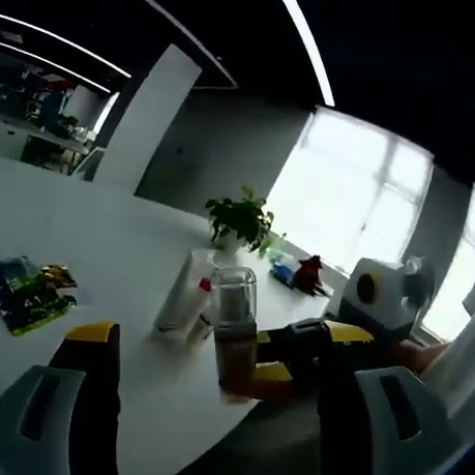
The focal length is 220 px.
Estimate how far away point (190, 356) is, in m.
0.335
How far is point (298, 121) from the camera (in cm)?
259.7
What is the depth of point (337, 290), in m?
2.038
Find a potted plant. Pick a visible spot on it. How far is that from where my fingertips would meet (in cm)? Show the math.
Where the fingertips would meet: at (215, 310), depth ≈ 12.4 cm
Potted plant: at (241, 221), depth ≈ 110.1 cm
Ahead = object depth - fingertip depth = 110.1 - 12.4 = 97.7 cm
Right of the fingertips ≈ 11.3 cm
Down from the fingertips ≈ -6.9 cm
Straight-line distance = √(ahead² + right² + down²) = √(97.7² + 11.3² + (-6.9)²) = 98.6 cm
